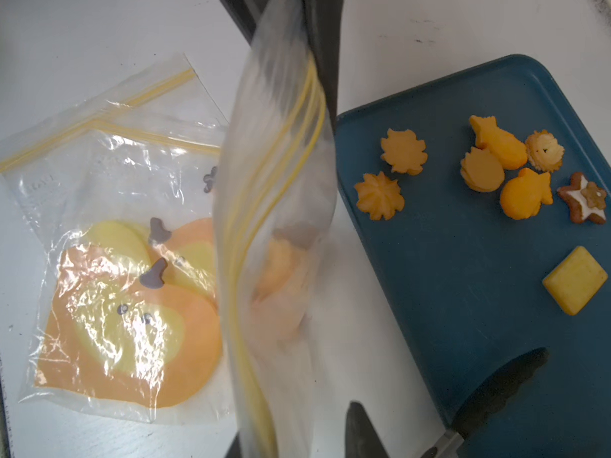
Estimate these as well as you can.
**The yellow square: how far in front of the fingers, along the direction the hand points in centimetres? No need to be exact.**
19

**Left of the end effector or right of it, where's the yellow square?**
right

